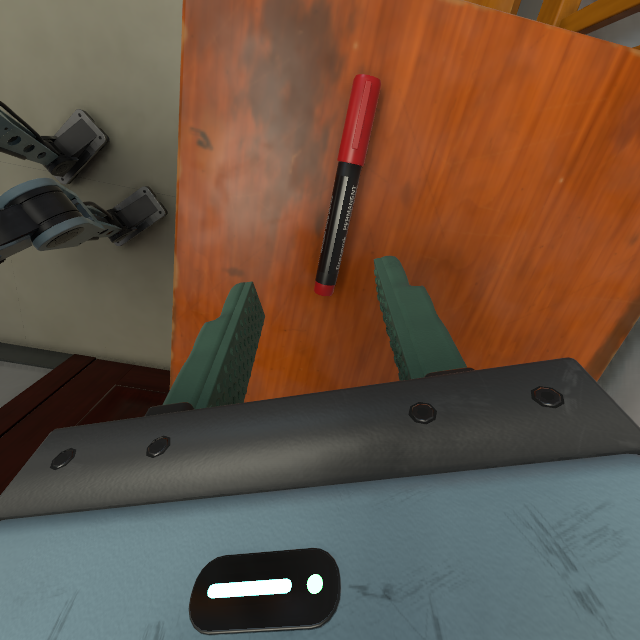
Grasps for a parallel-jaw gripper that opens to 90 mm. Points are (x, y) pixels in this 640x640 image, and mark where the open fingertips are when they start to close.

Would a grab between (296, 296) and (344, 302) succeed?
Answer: No

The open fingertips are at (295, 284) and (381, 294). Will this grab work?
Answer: No

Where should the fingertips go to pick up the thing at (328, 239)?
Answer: [[315, 192], [368, 204]]

